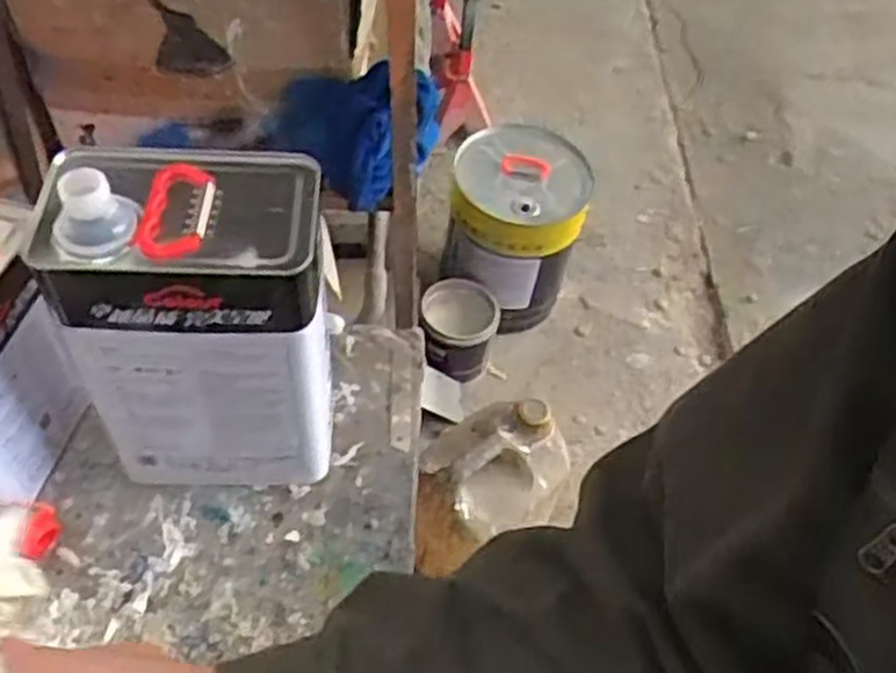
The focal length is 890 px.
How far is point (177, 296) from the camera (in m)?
0.59
